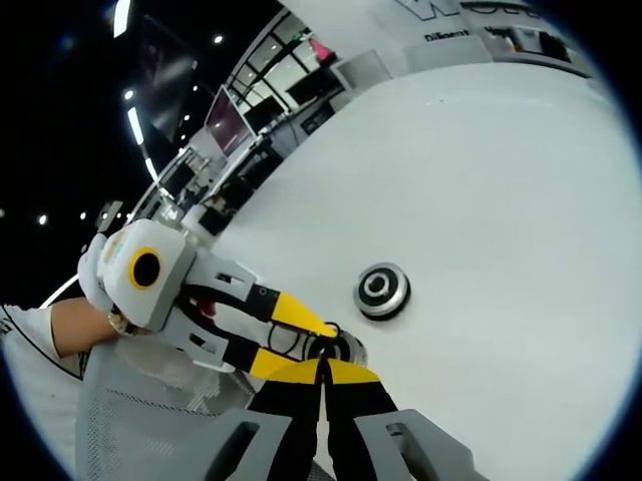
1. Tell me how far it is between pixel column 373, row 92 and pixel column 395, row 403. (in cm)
The distance is about 100.6 centimeters.
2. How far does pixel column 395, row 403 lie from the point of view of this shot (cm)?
10.6 centimeters.
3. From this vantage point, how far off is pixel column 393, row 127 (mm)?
Pixel column 393, row 127 sits about 346 millimeters away.
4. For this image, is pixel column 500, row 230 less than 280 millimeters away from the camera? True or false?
true
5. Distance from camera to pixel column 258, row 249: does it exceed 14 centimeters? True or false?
true
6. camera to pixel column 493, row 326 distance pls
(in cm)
It's 9.7 centimeters away.
